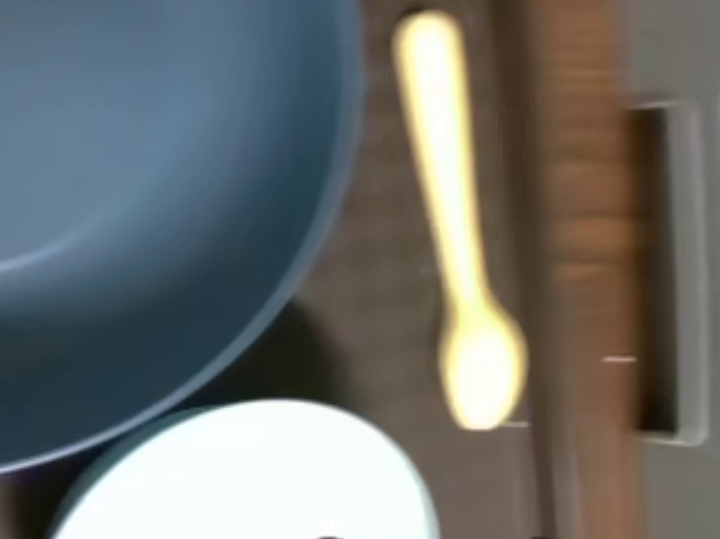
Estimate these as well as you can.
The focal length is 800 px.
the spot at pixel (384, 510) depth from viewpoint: 256 mm
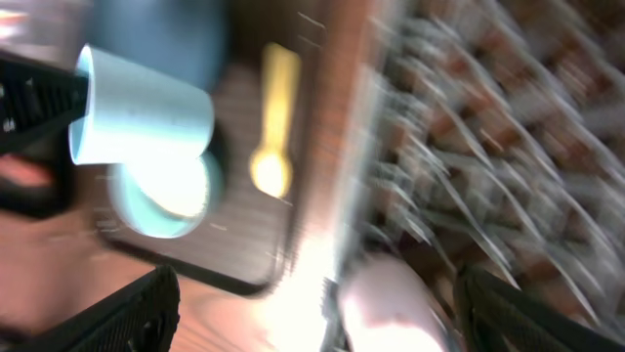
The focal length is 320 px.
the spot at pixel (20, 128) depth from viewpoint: 208 mm
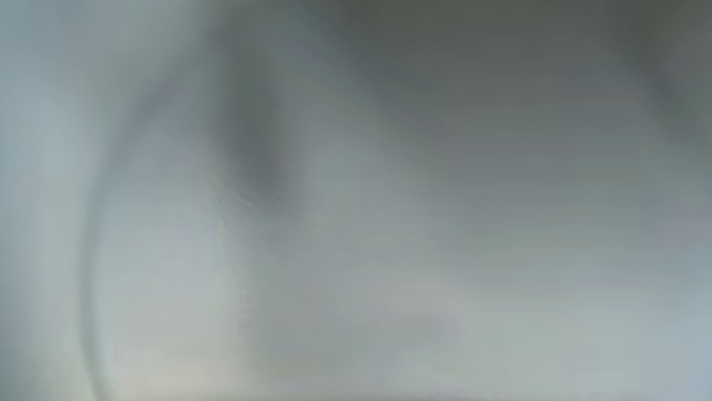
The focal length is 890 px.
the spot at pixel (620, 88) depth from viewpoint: 158 mm
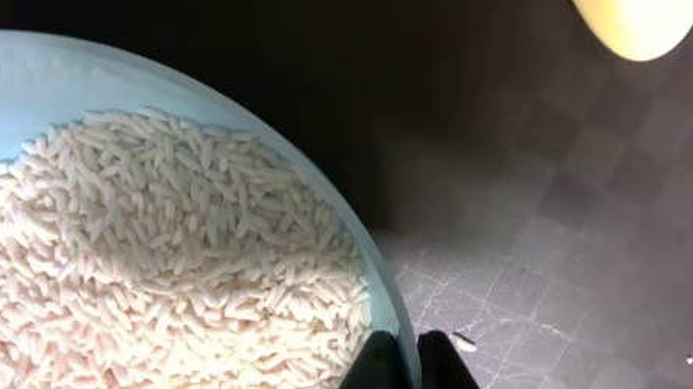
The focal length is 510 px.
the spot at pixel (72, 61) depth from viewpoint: 95 mm
